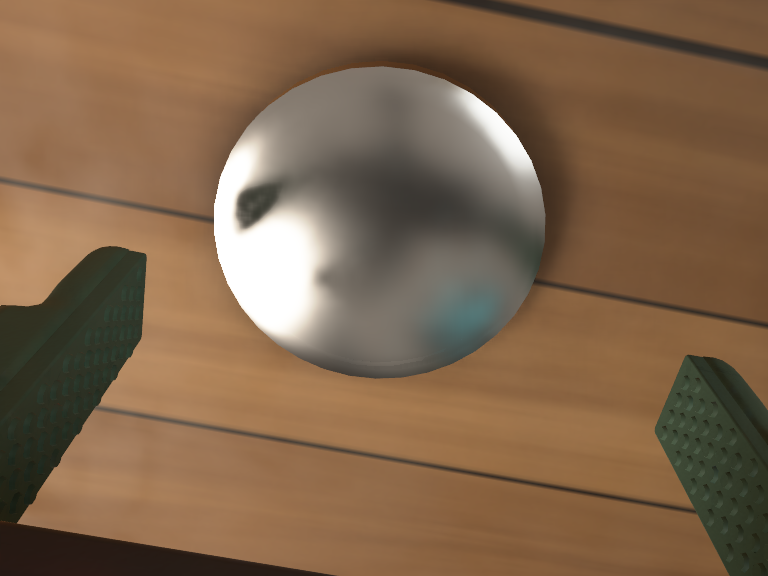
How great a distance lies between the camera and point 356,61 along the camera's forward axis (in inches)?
6.31

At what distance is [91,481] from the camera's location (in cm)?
21.1

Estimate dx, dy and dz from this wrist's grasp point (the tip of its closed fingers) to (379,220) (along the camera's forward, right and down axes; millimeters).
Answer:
(13, -7, -27)

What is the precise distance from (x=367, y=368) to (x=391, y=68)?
7.2 centimetres

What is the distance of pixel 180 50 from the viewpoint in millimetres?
160

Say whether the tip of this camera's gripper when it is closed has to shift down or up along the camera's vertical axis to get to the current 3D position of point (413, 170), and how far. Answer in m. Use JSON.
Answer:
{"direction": "up", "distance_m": 0.038}

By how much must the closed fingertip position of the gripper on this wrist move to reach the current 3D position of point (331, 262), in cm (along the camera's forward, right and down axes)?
(1.8, -1.8, -1.8)

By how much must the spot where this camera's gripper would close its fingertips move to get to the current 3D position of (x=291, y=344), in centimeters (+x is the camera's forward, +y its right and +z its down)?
(2.8, -2.9, 0.2)

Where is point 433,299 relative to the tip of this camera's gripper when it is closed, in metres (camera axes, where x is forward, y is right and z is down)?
(0.021, 0.006, -0.009)

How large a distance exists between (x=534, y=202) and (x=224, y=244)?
0.071 metres

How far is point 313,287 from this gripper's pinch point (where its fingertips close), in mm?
33

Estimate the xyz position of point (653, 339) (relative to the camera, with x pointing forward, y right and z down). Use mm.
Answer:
(187, 69, 13)

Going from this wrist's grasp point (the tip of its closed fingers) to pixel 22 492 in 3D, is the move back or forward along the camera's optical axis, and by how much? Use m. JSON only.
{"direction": "back", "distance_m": 0.049}

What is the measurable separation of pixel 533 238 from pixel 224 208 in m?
0.070

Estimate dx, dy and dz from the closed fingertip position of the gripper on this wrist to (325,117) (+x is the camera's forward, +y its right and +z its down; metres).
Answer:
(0.004, -0.018, -0.048)

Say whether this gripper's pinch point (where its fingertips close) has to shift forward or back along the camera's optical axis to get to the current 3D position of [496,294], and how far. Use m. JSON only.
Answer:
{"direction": "forward", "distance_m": 0.020}

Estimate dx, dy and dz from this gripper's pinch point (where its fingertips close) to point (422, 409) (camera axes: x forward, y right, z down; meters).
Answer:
(0.046, 0.004, 0.021)

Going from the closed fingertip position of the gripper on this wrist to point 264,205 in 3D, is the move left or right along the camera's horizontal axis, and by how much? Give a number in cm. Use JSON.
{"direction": "left", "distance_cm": 3.3}

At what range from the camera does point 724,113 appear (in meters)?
0.163

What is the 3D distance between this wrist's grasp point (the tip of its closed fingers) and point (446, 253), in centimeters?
2.7
